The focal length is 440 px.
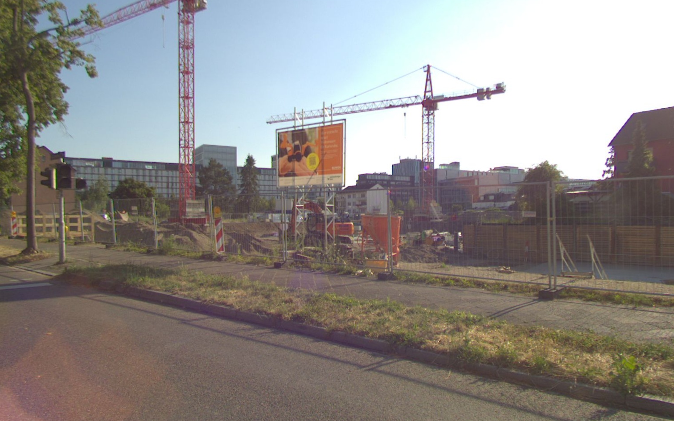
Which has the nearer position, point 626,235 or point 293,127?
point 293,127

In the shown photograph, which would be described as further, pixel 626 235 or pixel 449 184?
pixel 626 235

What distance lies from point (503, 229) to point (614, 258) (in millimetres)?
9321

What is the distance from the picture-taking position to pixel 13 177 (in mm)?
23532

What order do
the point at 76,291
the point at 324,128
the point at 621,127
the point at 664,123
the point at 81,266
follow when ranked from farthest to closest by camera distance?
the point at 621,127, the point at 664,123, the point at 324,128, the point at 81,266, the point at 76,291

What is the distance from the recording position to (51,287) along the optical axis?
33.6 ft

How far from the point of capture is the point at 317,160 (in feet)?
48.7

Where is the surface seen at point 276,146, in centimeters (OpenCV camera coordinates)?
(-218, -224, 1606)

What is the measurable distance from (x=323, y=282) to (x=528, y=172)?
3892 cm

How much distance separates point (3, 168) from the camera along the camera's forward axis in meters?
22.0

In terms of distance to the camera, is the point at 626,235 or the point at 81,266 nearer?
the point at 81,266

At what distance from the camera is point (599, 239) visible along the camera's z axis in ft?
123

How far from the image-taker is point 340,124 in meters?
14.3

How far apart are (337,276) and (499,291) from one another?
11.8 feet

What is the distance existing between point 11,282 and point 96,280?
230cm

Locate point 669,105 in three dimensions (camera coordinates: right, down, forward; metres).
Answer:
(39.44, -12.06, 52.36)

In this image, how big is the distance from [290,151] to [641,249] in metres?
33.2

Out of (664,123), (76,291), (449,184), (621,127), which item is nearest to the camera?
(449,184)

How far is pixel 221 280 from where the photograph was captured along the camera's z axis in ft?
30.4

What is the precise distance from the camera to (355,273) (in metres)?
10.5

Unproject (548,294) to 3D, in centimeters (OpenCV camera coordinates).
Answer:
(360, 139, 749)

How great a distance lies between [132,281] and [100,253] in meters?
8.06

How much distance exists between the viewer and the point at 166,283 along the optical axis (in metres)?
9.40
